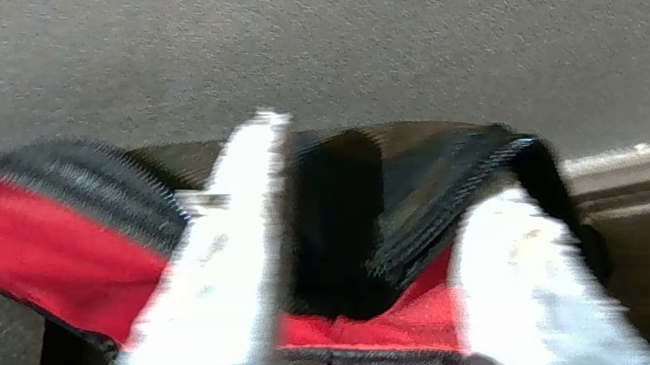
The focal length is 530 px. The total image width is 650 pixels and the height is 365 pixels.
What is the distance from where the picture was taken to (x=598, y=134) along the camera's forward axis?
0.258 metres

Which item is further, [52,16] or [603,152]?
[603,152]

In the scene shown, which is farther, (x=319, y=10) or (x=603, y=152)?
(x=603, y=152)

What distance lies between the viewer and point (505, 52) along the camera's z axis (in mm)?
183

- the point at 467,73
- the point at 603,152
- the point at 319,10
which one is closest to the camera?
the point at 319,10

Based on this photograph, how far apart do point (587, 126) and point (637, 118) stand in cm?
2.1

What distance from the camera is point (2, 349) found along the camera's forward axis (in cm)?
55.4

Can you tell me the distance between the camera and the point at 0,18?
6.23 inches

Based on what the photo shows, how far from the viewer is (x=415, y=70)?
0.632 feet

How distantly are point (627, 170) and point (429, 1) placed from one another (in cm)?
19.4

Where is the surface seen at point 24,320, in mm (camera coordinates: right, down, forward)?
(-326, 150, 577)

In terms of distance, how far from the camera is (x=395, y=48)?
0.178 m

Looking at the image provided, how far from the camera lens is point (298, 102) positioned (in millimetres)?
216

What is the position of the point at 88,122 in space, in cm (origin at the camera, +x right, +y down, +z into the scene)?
(-10.2, -2.6, 22.9)

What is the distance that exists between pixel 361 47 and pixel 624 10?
0.265ft

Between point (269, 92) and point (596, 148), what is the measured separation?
0.580 feet

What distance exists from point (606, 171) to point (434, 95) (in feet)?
0.454

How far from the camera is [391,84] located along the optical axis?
0.203 m

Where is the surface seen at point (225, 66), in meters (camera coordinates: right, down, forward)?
(-0.035, -0.041, 0.187)

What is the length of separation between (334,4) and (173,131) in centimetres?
11.7

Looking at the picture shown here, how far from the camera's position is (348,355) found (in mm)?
227

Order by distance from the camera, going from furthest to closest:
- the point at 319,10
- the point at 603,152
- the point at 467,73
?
the point at 603,152 > the point at 467,73 > the point at 319,10

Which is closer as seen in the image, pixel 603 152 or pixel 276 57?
pixel 276 57
